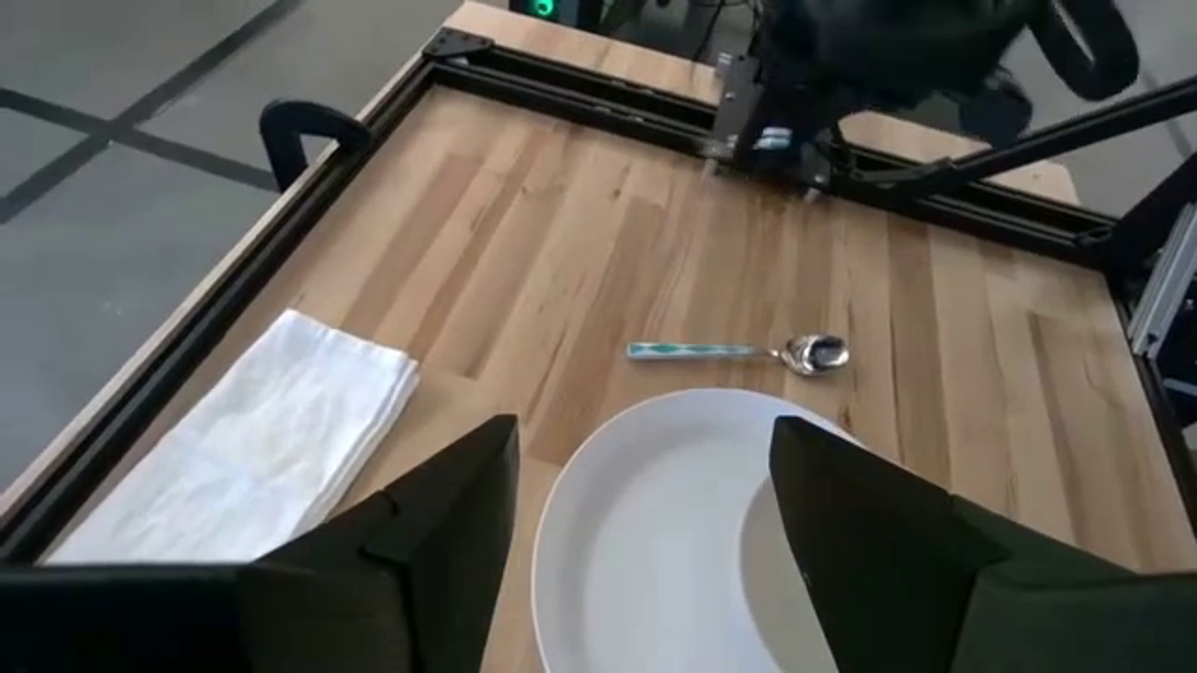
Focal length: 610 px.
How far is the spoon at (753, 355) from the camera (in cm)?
49.7
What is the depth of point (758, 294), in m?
0.540
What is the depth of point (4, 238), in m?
1.468
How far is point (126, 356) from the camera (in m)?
1.318
